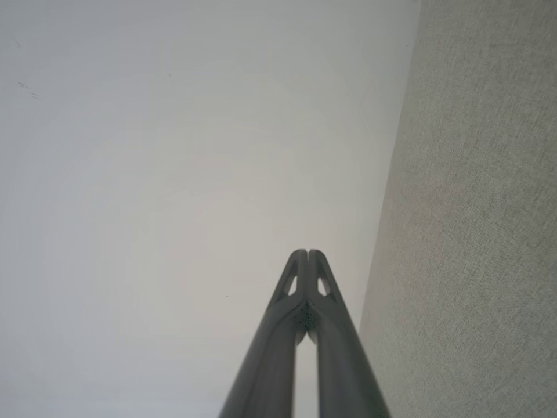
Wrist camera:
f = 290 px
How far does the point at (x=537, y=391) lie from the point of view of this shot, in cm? about 13.3 centimetres
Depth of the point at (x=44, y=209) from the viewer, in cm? about 56.3 centimetres
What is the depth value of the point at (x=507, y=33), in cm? about 16.9 centimetres
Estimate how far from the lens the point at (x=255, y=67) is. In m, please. about 0.497 metres
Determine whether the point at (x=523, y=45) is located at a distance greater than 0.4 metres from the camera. no
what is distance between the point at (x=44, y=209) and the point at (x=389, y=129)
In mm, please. about 658 millimetres
